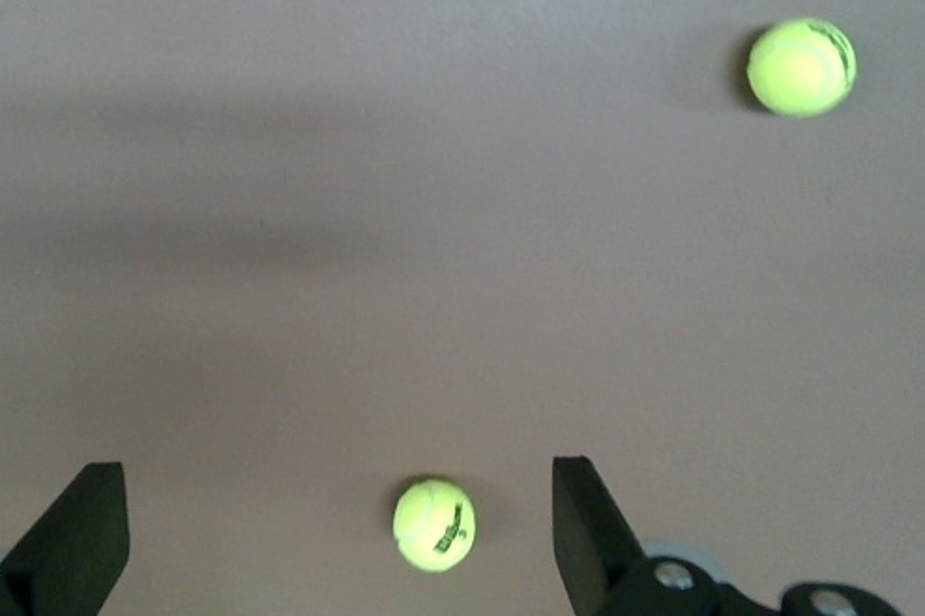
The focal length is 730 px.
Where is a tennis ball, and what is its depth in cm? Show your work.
Location: (802, 70)
Edge pixels: (802, 19), (802, 117)
Span in pixels = 117 − 19 = 98 px
True span ≈ 6.8 cm
Depth = focal length × true span / span in pixels = 730 × 6.8 / 98 = 50.7 cm
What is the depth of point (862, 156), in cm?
55.9
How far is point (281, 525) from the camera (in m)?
0.644
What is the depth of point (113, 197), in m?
0.575
